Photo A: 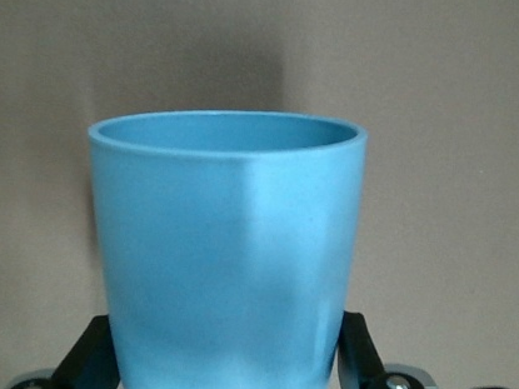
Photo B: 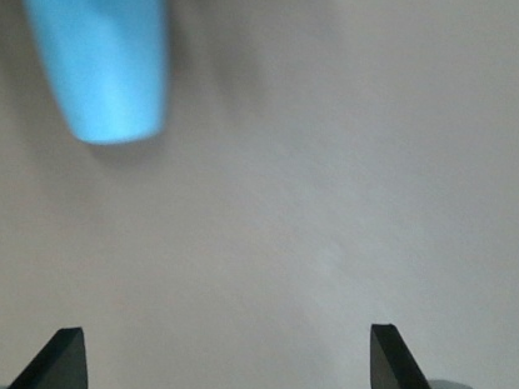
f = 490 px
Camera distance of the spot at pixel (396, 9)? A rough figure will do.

Maybe 31 cm.

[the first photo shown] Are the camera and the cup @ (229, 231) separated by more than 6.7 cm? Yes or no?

Yes

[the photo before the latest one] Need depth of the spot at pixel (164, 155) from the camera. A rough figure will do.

Around 10 cm.

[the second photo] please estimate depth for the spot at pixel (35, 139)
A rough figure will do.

It's about 33 cm away.

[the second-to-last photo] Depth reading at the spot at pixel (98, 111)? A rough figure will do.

Depth: 19 cm.

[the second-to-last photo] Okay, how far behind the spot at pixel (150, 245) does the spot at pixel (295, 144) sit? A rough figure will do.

5 cm, approximately.

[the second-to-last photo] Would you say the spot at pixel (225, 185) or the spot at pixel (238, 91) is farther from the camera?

The spot at pixel (238, 91) is further away.

